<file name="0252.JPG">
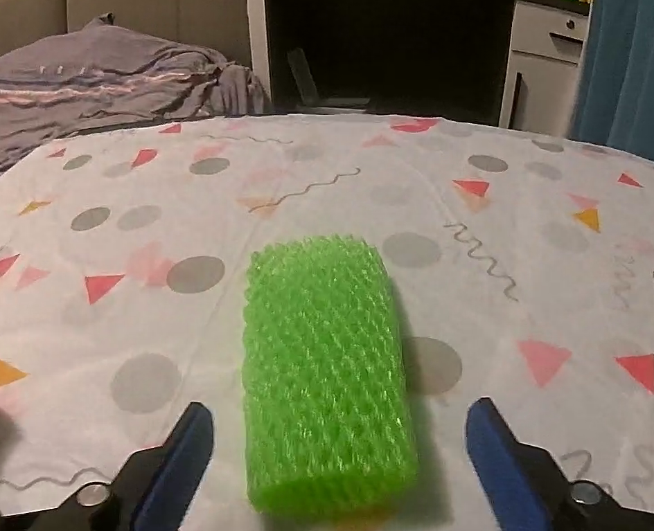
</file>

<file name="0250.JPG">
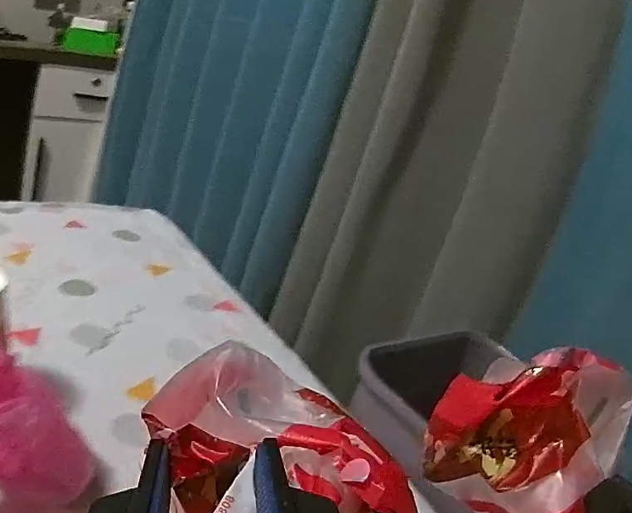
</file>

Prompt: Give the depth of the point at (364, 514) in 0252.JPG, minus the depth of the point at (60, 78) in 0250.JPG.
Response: -104 cm

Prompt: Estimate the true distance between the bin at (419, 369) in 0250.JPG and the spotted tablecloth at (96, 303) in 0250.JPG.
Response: 30 cm

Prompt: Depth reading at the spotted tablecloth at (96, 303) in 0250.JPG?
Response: 40 cm

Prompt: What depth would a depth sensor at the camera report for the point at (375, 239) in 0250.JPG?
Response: 58 cm

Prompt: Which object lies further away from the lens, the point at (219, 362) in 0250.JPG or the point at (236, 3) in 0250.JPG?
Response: the point at (236, 3) in 0250.JPG

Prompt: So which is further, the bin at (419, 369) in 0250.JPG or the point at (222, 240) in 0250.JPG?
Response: the point at (222, 240) in 0250.JPG

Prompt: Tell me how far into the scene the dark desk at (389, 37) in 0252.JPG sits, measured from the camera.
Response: 123 cm

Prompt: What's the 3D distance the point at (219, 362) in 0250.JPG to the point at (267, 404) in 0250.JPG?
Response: 2 cm

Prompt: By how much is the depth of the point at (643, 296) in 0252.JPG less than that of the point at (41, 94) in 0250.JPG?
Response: 96 cm

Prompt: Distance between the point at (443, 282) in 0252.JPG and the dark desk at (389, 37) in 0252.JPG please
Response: 127 cm

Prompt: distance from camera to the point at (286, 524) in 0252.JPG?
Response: 12 cm

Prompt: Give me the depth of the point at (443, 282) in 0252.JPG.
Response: 21 cm

